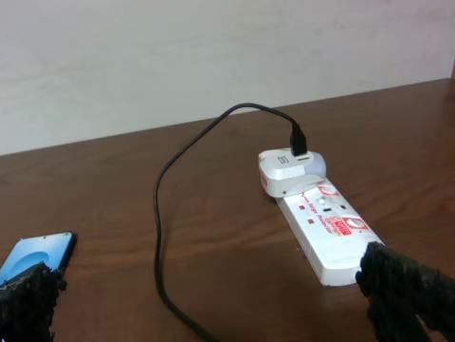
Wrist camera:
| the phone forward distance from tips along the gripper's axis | 202 mm |
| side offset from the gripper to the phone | Left 166 mm |
